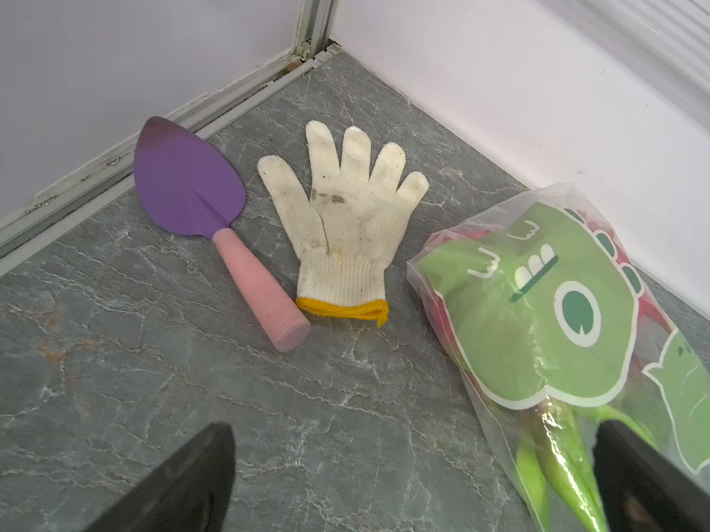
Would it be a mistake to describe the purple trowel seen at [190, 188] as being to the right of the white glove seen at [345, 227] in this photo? yes
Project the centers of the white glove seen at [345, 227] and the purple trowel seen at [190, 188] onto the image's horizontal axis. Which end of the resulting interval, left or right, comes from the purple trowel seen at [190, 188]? left
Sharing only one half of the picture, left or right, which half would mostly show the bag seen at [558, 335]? right
